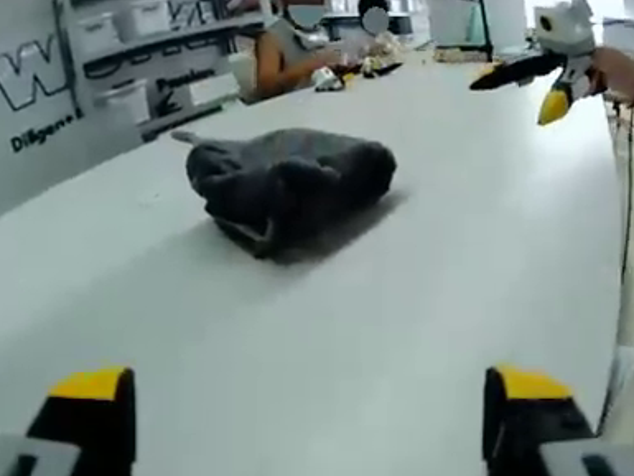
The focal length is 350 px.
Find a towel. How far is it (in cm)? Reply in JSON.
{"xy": [289, 183], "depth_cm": 29.7}
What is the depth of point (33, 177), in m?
1.826
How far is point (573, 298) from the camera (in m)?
0.202
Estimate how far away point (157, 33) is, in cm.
195.0
